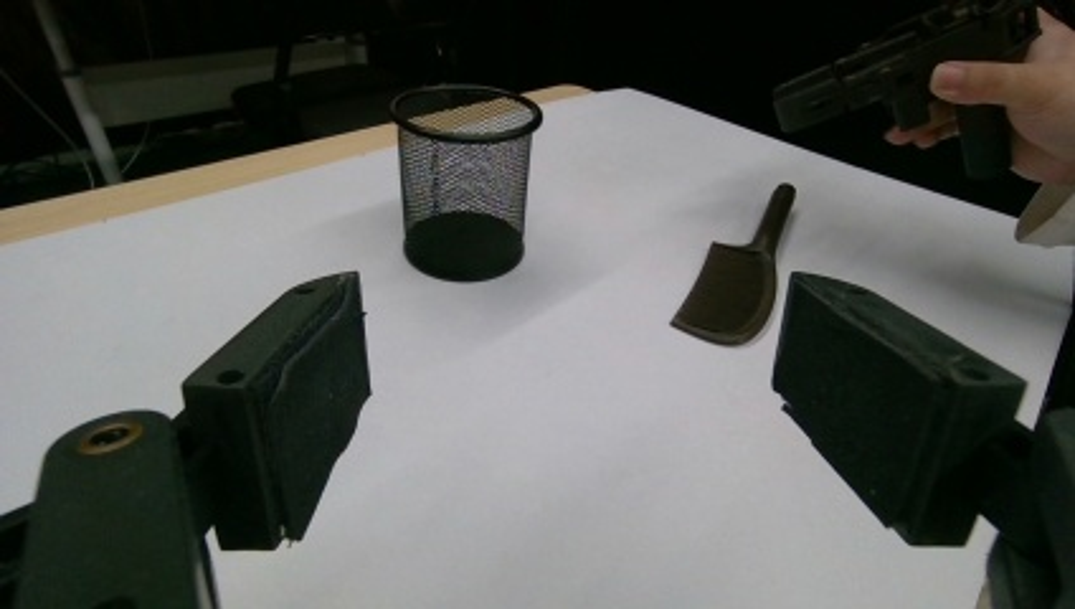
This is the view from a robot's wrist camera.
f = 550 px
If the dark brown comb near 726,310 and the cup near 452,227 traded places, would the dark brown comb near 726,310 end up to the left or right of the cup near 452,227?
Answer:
Left
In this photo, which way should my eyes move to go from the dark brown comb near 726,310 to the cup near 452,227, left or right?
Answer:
Left
